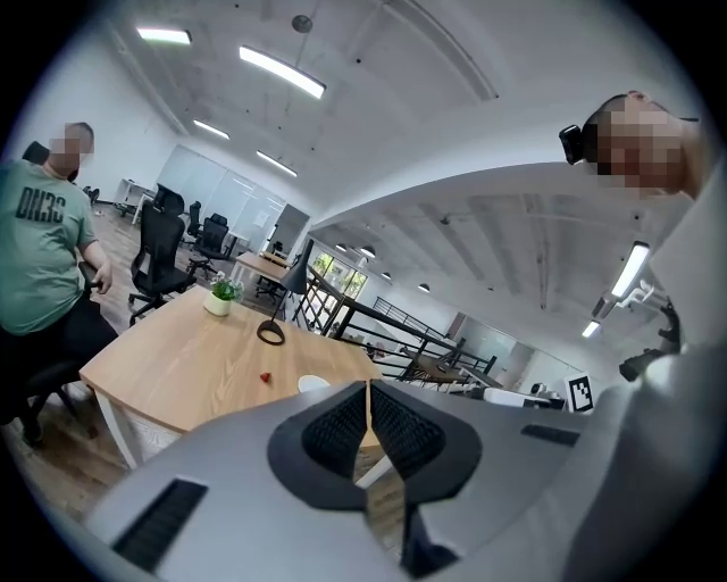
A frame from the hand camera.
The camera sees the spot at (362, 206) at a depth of 2.2 m.
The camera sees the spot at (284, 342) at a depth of 0.8 m.
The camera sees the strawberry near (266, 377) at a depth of 0.5 m.
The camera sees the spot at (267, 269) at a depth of 2.1 m.
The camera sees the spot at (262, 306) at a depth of 2.7 m.
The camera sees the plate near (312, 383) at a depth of 0.6 m.
